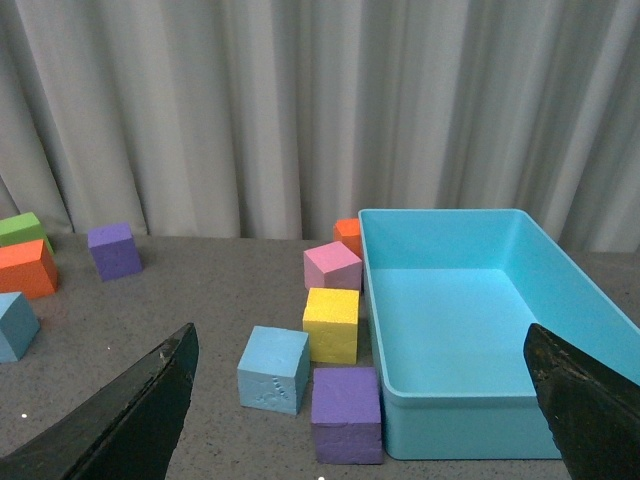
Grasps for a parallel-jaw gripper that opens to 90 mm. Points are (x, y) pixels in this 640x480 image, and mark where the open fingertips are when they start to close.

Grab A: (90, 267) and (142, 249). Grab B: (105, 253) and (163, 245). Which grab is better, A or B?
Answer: A

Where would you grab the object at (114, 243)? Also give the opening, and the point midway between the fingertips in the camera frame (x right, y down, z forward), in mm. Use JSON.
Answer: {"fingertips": [[85, 258], [141, 243]], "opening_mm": 82, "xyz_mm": [-322, 9, 618]}

